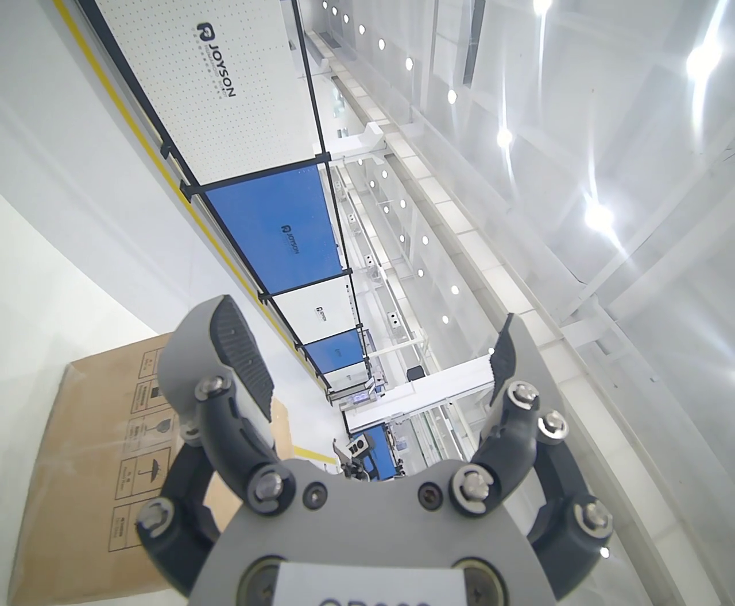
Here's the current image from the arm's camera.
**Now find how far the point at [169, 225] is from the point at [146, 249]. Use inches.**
14.1 in

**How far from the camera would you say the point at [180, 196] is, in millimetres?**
2000 mm

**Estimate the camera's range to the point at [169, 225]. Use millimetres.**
1771 mm

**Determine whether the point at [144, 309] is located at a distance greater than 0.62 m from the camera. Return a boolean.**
true

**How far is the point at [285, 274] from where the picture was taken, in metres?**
3.078 m

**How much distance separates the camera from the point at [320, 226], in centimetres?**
273.0 cm

